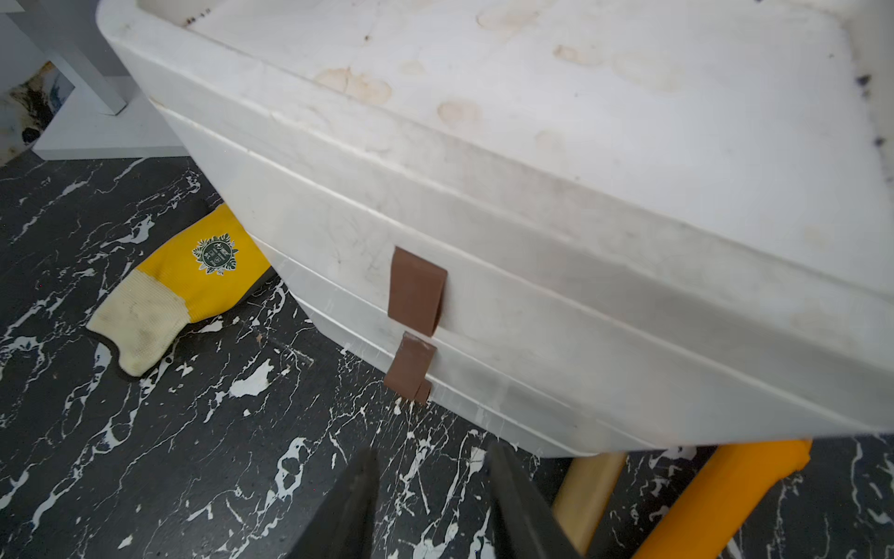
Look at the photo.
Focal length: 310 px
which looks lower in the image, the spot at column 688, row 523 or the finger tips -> The spot at column 688, row 523.
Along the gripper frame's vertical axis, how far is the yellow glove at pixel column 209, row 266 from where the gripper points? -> 4.1cm down.
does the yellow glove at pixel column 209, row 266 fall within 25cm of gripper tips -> No.
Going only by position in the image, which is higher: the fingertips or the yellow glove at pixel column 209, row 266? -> The yellow glove at pixel column 209, row 266.
